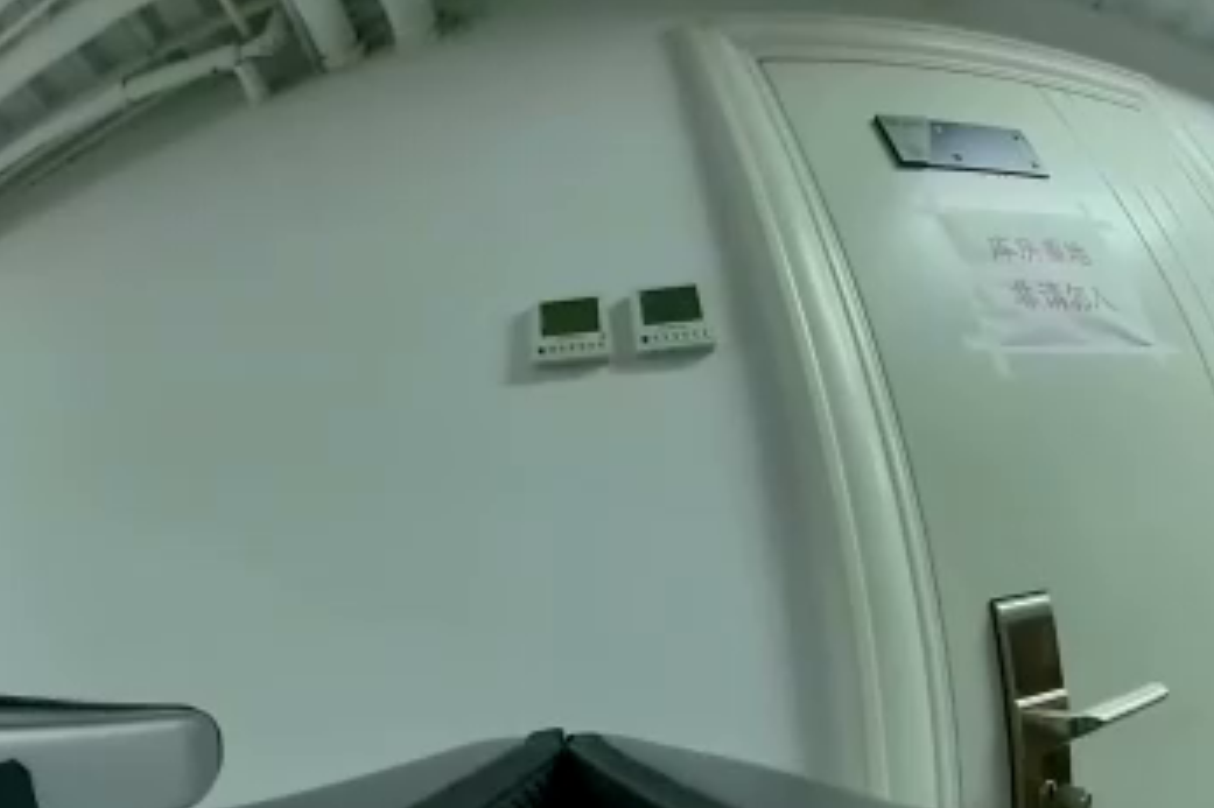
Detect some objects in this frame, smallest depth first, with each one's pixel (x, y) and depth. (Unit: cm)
- white thermostat: [669, 320]; 57.3 cm
- white thermostat: [568, 330]; 58.4 cm
- metal door plate: [935, 145]; 64.9 cm

